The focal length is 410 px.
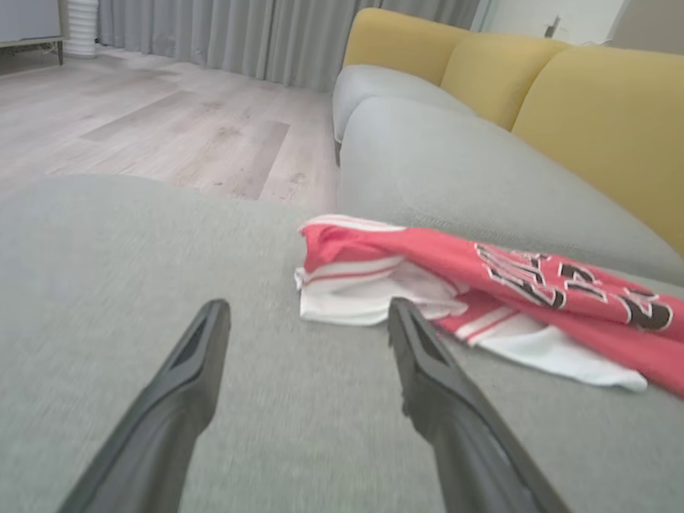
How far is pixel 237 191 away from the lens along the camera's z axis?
54.41 inches

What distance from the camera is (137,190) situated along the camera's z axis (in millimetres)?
407

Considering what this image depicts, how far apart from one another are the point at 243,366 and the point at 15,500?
0.12 metres

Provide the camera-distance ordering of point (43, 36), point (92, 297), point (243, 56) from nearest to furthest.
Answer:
point (92, 297) → point (43, 36) → point (243, 56)

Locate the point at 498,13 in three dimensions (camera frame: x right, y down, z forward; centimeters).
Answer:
(106.3, -165.5, 290.5)

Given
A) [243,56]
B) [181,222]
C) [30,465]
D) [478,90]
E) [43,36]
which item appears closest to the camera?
[30,465]

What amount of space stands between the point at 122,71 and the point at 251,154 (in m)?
1.60

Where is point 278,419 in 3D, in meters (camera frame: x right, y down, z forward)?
(-0.033, 0.085, 0.207)

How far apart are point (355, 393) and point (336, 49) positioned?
147.26 inches

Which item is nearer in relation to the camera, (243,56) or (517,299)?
(517,299)

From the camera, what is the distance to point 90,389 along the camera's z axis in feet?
0.64

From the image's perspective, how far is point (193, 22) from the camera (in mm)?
3361

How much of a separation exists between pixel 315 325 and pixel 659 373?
248 millimetres

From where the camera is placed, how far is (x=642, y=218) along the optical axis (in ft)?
3.04

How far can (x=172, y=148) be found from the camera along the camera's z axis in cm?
160.1

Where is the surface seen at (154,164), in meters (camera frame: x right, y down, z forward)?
(-0.673, -0.333, 1.428)

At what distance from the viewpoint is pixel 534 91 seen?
1557mm

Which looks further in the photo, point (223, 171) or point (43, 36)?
point (43, 36)

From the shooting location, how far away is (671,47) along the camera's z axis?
1.38 m

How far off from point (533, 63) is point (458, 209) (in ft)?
4.17

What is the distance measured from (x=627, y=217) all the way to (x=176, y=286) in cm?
89.6

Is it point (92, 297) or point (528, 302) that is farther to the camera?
point (528, 302)

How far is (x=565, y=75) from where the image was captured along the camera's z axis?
54.60 inches
